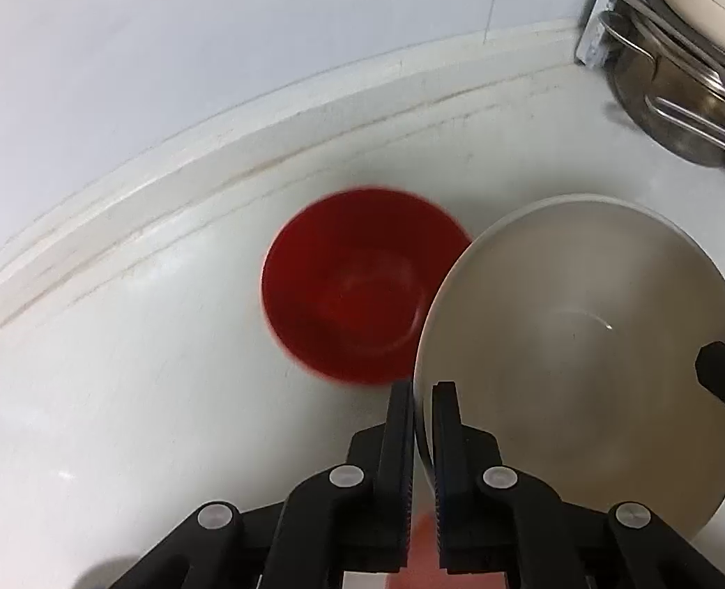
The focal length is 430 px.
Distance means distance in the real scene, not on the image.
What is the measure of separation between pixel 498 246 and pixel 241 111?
255 mm

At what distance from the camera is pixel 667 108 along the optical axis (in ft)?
0.937

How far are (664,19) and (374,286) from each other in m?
0.354

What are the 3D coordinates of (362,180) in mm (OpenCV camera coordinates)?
(-1, -91, 337)

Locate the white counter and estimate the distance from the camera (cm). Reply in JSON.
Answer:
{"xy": [164, 342], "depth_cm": 28.9}

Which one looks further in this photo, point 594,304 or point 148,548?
point 148,548

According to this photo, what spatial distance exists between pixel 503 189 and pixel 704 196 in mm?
222

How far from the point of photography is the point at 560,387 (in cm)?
15.4

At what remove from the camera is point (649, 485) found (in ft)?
0.402

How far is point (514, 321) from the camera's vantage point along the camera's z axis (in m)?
0.156

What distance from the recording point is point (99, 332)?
11.66 inches

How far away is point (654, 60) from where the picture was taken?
0.282 meters

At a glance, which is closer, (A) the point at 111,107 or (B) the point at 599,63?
(A) the point at 111,107

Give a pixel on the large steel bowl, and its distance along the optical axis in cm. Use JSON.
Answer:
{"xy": [576, 342], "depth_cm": 15.6}

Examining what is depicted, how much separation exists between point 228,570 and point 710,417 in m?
0.159

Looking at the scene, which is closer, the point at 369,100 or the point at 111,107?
the point at 111,107

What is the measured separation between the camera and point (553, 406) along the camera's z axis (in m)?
0.153

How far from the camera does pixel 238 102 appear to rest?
0.300 metres

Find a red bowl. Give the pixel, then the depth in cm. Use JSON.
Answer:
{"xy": [363, 283], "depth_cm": 27.9}

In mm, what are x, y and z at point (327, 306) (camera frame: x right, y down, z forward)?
(-22, 8, 275)
